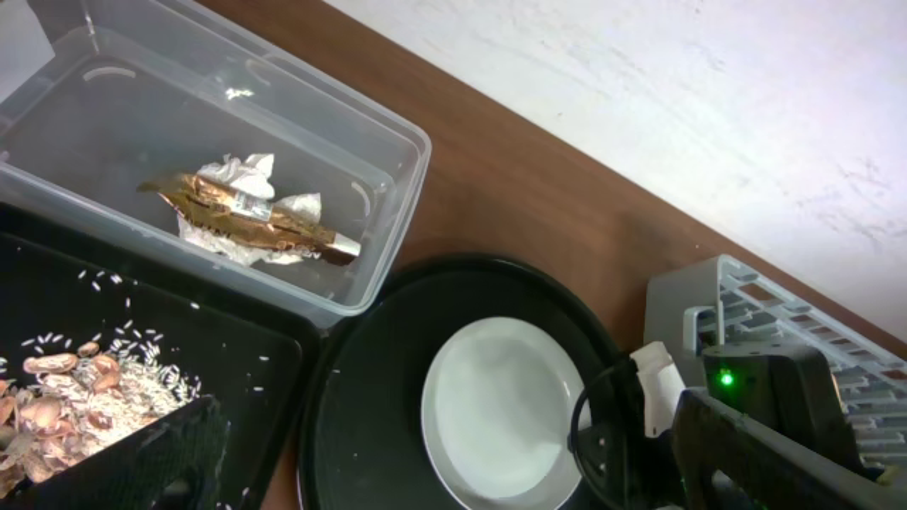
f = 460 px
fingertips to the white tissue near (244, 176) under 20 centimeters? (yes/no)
No
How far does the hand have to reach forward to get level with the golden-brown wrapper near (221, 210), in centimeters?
Looks like 27.2 centimeters.
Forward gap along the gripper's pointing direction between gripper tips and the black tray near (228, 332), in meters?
It's 0.241 meters.
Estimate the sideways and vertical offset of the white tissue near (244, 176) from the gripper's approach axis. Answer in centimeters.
To center the white tissue near (244, 176) on the tool axis, the gripper moves 17.5 centimeters to the left and 3.6 centimeters down.
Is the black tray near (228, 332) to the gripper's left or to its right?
Confirmed: left.
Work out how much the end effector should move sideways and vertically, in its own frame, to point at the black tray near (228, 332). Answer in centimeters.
The in-plane displacement from the gripper axis to the black tray near (228, 332) amounts to 18.7 centimeters to the left and 15.0 centimeters down.
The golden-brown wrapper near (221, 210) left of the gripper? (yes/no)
Yes
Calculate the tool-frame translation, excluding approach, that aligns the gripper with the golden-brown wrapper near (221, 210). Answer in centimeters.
Move the gripper 18.6 centimeters to the left and 5.5 centimeters down.
